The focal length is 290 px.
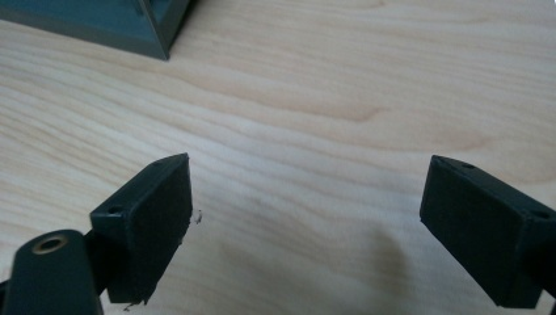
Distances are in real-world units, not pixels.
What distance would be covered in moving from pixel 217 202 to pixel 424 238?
0.086 m

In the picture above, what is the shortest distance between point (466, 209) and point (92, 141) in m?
0.160

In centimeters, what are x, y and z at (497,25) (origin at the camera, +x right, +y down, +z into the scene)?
(13.9, -8.3, 17.9)

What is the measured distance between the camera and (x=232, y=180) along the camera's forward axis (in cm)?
12.9

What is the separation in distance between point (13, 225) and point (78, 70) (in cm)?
9.5

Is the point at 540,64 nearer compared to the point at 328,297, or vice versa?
the point at 328,297

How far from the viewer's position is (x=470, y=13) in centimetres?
18.6

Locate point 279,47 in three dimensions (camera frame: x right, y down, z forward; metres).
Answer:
(0.001, -0.067, 0.174)

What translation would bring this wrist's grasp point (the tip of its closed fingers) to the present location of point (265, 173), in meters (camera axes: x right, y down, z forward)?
(-0.014, 0.001, 0.018)

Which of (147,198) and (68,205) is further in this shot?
(68,205)

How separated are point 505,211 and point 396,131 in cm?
8.0

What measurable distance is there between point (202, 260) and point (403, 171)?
9.4 centimetres

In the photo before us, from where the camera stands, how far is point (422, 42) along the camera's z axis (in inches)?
6.80

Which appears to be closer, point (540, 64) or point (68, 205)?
point (68, 205)

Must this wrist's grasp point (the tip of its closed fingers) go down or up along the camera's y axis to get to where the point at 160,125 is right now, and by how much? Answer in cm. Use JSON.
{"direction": "up", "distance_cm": 2.3}

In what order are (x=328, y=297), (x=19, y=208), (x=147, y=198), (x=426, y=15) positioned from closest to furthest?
1. (x=147, y=198)
2. (x=328, y=297)
3. (x=19, y=208)
4. (x=426, y=15)

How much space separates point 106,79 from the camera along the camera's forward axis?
0.543 ft

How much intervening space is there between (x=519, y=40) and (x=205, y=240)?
212 mm

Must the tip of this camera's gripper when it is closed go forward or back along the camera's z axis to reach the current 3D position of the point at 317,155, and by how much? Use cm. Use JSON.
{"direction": "forward", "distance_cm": 2.2}

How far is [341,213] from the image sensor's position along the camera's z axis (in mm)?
119

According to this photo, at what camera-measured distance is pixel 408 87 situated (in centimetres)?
15.4

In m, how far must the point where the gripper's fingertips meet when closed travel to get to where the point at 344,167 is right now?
0.028

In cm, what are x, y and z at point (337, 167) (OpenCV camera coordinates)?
(2.7, 0.5, 13.1)

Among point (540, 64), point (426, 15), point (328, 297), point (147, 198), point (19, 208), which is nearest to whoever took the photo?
point (147, 198)

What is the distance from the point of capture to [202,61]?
170 mm

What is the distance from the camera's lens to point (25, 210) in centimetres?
12.4

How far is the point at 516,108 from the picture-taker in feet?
0.474
